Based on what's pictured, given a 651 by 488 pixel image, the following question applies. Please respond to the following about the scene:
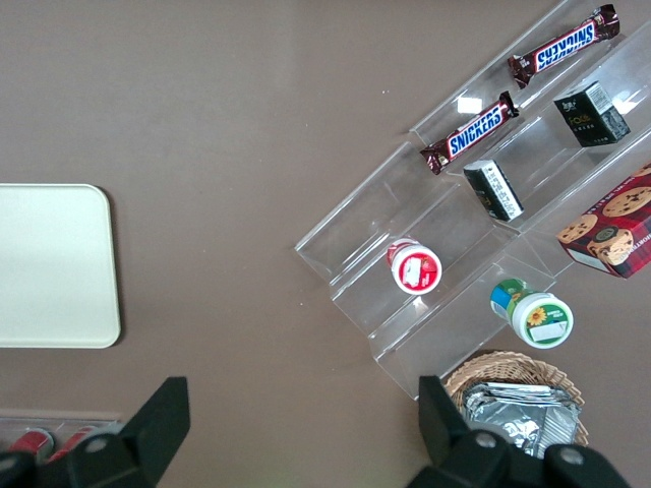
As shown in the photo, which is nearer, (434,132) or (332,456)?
(434,132)

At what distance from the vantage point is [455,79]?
575 millimetres

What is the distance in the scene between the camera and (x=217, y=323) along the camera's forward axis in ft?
2.097

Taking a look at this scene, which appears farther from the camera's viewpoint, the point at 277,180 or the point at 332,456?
the point at 332,456

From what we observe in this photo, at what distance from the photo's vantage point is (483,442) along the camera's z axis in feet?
0.322

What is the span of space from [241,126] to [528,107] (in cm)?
40.4

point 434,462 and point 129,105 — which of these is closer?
point 434,462

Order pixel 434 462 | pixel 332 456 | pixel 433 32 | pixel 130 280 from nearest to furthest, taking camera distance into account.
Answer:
pixel 434 462 → pixel 433 32 → pixel 130 280 → pixel 332 456

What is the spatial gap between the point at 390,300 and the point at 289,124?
11.66 inches

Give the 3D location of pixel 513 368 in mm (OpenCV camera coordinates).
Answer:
(273, 192, 611)

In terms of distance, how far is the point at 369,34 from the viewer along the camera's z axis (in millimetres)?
565

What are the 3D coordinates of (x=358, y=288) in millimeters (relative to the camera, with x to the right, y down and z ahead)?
(39, 69, 594)

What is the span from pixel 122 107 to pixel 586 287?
743 mm

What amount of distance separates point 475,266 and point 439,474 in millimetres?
545

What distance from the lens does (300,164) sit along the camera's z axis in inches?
23.48

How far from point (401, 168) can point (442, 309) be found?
0.701 ft

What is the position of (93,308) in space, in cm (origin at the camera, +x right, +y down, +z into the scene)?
(-37.3, 10.6, 63.6)

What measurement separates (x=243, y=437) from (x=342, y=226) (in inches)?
15.27

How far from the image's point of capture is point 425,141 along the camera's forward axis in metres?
0.584

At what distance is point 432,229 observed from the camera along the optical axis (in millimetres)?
605

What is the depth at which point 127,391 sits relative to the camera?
0.661 m

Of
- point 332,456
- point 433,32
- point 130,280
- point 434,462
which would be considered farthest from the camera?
point 332,456

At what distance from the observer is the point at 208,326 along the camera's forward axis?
0.640m
